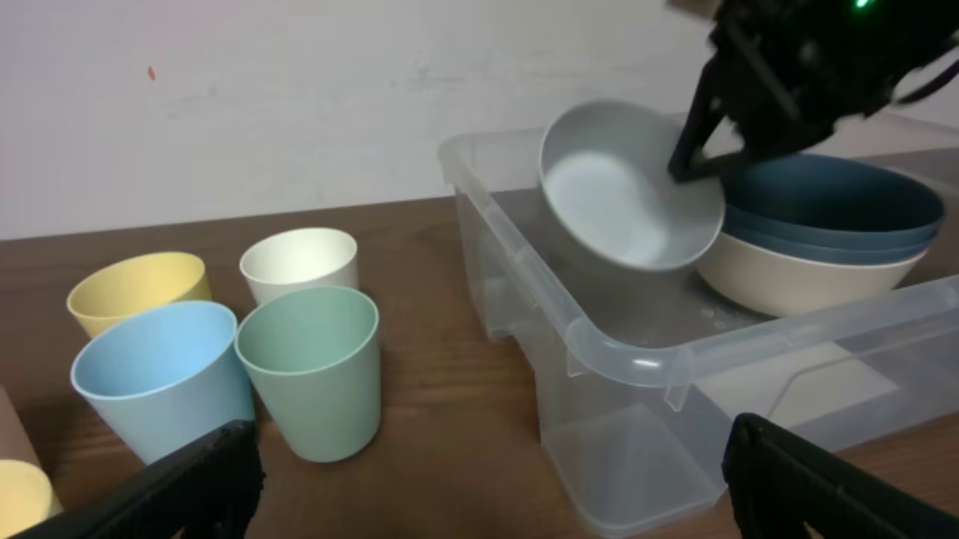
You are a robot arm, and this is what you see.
> Of the container @ (654, 358) and the pale green cup @ (307, 336), which is nearer to your fingertips?
the container
> Side of the white cup @ (304, 259) with respect to the end effector: left or right?
left
> Is the yellow cup @ (155, 279) positioned less than 20 in from the arm's fingertips? Answer yes or no.
yes
> Tell me the sideways offset of the light blue cup @ (177, 343) relative to the end effector.
7.2 in left
